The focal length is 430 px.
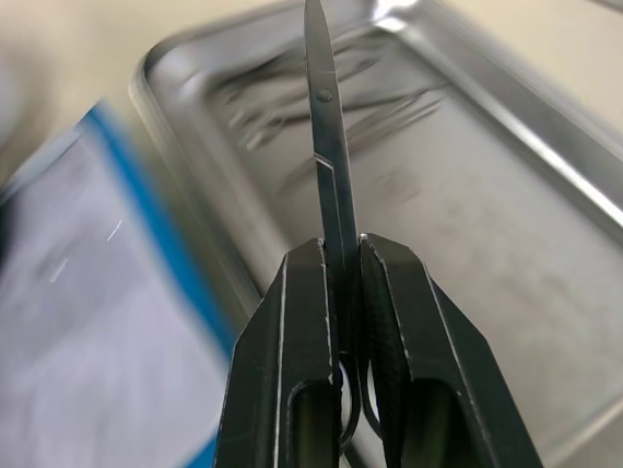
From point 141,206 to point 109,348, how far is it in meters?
0.06

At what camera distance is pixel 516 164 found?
0.26m

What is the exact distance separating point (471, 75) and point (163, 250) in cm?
22.5

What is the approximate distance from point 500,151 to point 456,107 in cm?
4.2

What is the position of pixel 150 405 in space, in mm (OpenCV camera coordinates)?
(-62, 66, 164)

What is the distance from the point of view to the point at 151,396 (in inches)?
6.52

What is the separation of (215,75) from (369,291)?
229 mm

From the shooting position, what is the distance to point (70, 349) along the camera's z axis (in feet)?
0.57

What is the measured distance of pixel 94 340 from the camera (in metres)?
0.18

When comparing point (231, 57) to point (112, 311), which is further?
point (231, 57)

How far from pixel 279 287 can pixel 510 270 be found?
0.595 feet

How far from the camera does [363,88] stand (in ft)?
0.93

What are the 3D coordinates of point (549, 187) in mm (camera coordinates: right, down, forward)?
(137, -27, 248)

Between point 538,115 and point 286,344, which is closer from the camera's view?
point 286,344

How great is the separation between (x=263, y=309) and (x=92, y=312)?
0.14 metres

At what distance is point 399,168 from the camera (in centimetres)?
24.9

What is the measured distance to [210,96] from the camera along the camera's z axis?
10.28 inches

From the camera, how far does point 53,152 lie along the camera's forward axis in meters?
0.21

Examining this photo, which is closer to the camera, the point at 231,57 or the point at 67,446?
the point at 67,446

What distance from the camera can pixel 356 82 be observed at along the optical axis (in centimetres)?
28.5

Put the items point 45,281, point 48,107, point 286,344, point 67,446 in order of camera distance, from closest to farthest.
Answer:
point 286,344
point 67,446
point 45,281
point 48,107

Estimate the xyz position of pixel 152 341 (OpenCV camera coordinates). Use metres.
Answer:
(-0.066, 0.045, 0.176)

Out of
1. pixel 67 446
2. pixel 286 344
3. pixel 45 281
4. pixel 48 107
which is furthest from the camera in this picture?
pixel 48 107
